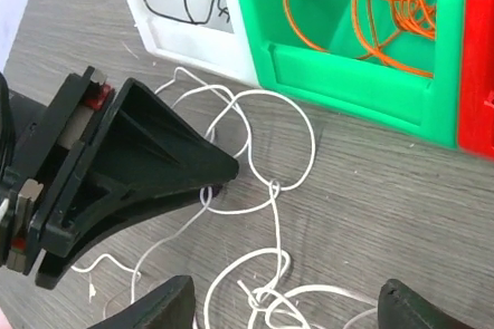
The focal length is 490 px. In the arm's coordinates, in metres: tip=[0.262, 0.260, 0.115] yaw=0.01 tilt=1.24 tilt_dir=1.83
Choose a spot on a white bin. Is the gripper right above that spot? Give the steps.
White bin: at (208, 46)
Going straight down, the gripper lands at: (409, 317)
Gap right in the picture ≈ -0.095 m
Gap up in the picture ≈ 0.164 m
Picture right, in the arm's axes = (cos(yaw), sin(yaw)) = (cos(0.01), sin(0.01)) = (1.000, 0.010)
Picture up, in the arm's axes = (-sin(yaw), cos(yaw)) = (-0.010, 1.000)
Move = gap right · picture right + gap up · picture up = -0.095 · (1.000, 0.010) + 0.164 · (-0.010, 1.000) = (-0.097, 0.163) m
Goal = tip + move = (0.262, 0.260) + (-0.097, 0.163) = (0.165, 0.423) m
Distance to move = √((-0.097)² + 0.163²) = 0.190 m
Lined up (within 0.02 m)? 0.190 ≥ 0.02, so no
